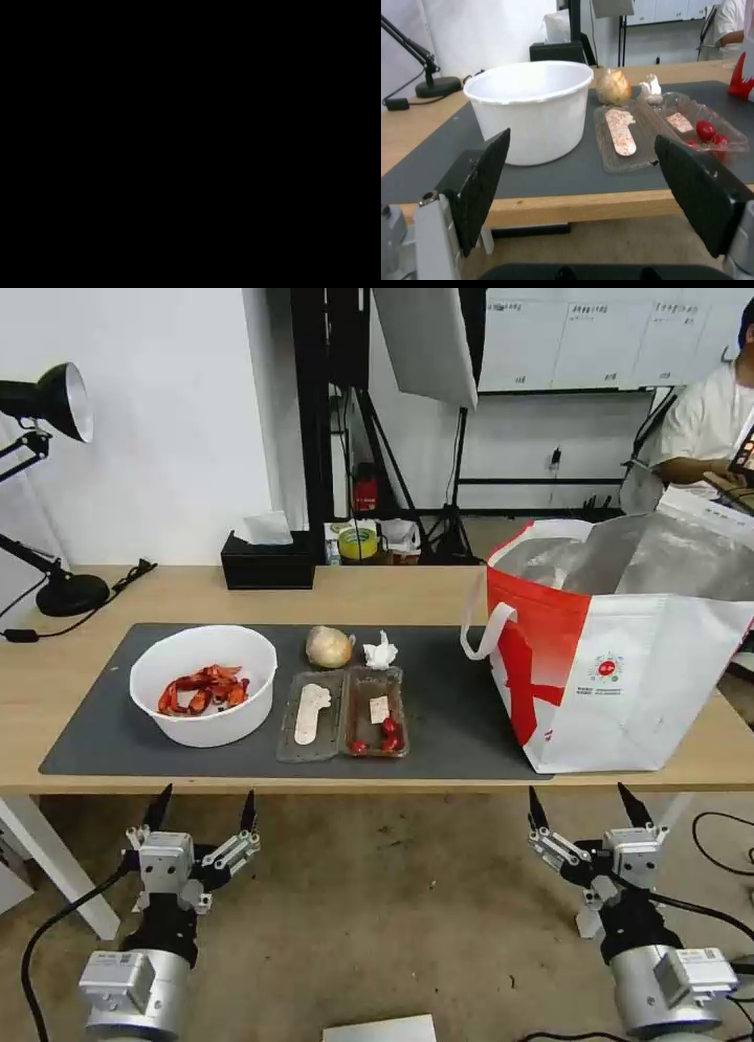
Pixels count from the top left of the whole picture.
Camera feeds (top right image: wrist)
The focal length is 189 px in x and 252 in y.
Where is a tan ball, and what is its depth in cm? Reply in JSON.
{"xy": [613, 86], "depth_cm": 44.7}
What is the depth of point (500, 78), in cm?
40.0
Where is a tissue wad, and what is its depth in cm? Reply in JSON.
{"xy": [651, 87], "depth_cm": 46.5}
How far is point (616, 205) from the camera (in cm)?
24.4
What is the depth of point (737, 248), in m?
0.067
